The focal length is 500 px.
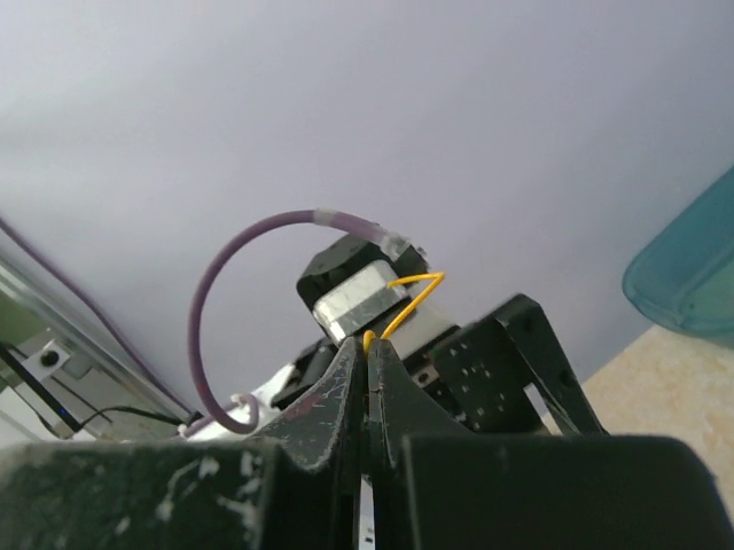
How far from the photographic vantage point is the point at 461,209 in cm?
71.6

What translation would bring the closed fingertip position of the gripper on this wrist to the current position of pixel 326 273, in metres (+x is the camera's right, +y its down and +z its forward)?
(-0.027, -0.023, 0.169)

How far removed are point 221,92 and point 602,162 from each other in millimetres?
539

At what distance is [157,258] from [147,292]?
0.184 ft

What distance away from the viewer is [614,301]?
2.499 feet

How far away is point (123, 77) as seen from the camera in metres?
0.652

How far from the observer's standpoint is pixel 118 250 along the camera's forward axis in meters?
0.716

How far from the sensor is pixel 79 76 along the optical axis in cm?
65.0

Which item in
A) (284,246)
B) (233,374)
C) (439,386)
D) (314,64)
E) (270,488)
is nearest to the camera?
(270,488)

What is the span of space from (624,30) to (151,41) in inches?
24.56

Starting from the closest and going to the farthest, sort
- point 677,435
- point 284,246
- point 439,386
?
1. point 439,386
2. point 677,435
3. point 284,246

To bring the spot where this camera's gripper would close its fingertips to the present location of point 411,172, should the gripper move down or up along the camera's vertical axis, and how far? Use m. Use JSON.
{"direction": "up", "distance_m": 0.166}

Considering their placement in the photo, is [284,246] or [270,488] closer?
[270,488]

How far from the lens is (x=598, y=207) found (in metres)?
0.720

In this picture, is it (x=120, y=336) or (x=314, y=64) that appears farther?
(x=120, y=336)

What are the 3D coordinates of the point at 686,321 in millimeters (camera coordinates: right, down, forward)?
(377, 55, 567)

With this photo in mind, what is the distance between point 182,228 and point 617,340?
26.96 inches

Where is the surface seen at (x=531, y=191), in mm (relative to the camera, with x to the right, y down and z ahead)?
(239, -120, 712)

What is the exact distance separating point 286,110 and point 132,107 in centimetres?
20.1

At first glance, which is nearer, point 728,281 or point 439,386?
point 439,386

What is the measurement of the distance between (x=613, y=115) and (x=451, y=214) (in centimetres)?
26.6

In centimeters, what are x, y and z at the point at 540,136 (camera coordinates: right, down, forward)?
(24.6, -19.5, 69.1)

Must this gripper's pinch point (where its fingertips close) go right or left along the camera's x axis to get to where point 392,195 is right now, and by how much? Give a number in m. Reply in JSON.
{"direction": "right", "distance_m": 0.036}

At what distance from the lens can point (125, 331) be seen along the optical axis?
751mm

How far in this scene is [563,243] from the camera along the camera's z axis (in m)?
0.734

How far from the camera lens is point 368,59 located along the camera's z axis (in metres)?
0.656

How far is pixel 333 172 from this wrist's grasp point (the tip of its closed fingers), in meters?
0.573
